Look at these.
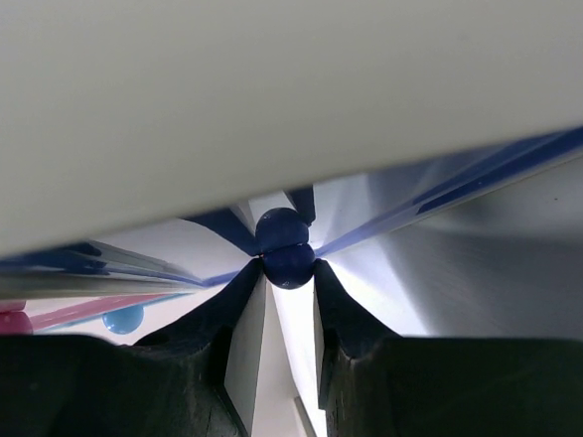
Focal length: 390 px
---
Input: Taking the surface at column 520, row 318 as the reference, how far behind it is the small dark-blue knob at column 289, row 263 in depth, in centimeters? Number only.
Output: 5.3
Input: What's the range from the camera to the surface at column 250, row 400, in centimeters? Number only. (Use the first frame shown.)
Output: 11.8
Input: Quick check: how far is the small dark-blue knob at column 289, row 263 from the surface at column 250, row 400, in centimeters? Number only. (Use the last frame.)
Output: 4.6
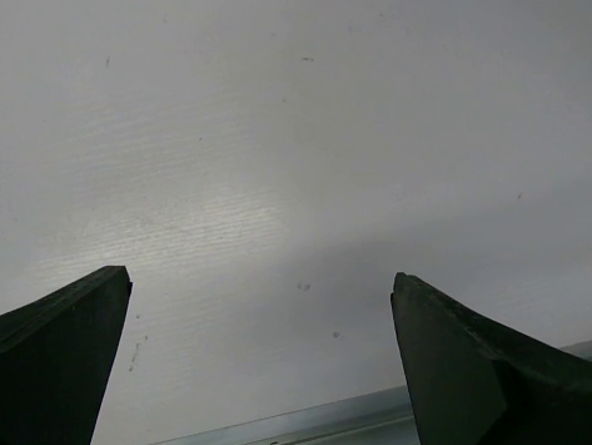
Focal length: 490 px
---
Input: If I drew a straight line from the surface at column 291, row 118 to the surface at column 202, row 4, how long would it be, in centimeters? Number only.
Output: 10.5
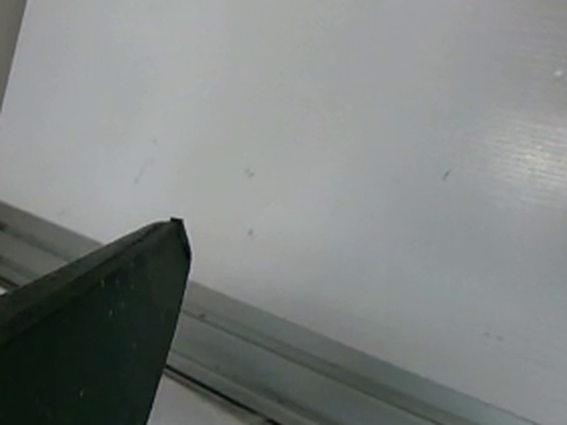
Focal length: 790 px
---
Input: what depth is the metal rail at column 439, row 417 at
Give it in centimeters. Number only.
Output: 42.3
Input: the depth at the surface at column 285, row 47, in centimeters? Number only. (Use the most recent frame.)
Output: 53.2
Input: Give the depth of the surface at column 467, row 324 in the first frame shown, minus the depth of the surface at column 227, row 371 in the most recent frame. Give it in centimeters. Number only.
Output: -44.1
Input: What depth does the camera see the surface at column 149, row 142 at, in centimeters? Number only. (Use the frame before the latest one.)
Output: 34.4
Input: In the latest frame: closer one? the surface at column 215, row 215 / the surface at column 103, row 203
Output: surface at column 215, row 215
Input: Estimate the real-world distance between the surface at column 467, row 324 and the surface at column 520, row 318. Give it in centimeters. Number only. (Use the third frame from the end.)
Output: 2.4
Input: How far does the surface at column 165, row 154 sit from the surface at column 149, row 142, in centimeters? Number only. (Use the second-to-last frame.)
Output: 1.5
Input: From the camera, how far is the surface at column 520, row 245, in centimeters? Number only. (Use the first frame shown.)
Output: 8.1
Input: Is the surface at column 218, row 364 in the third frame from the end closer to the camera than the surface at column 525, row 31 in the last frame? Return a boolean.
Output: true
